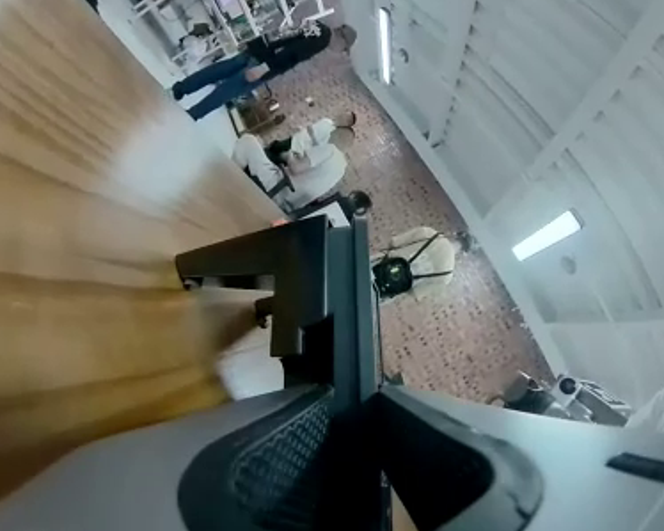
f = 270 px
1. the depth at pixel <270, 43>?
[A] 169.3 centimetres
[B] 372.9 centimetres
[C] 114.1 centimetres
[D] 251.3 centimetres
[A] 169.3 centimetres
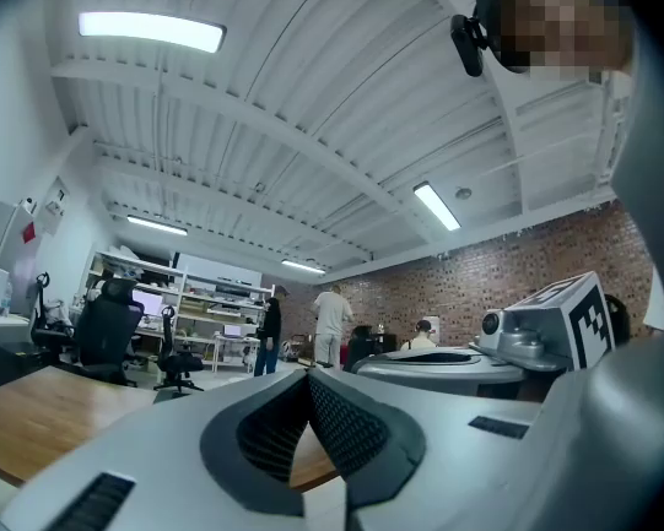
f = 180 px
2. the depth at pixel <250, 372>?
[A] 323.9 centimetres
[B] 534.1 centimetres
[A] 323.9 centimetres
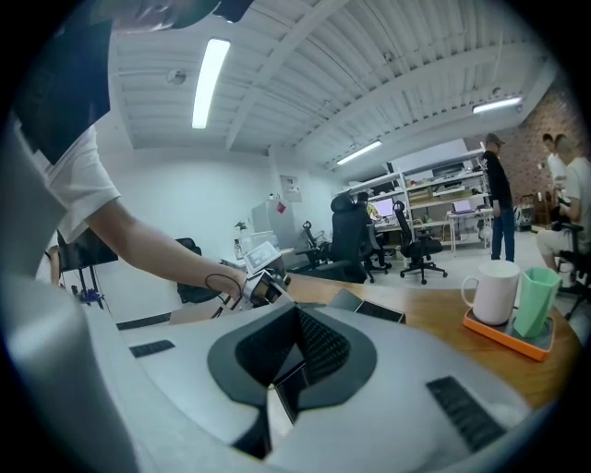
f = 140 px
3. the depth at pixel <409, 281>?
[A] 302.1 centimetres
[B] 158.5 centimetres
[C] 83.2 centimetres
[B] 158.5 centimetres
